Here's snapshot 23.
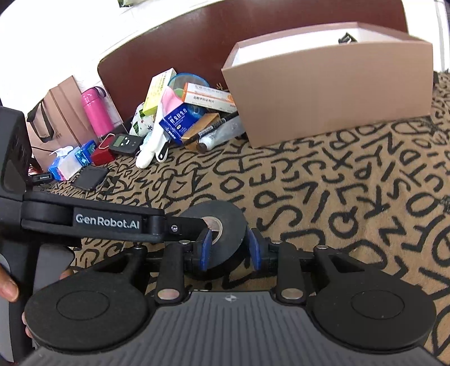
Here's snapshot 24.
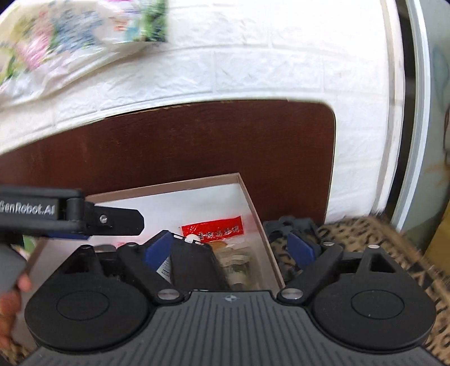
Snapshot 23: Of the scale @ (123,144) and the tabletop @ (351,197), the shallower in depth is the tabletop.
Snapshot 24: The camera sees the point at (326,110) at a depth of 30 centimetres.
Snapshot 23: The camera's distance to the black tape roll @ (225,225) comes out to 15 centimetres.
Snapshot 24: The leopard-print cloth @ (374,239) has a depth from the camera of 30 centimetres.
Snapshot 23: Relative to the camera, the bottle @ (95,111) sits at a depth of 50 centimetres.
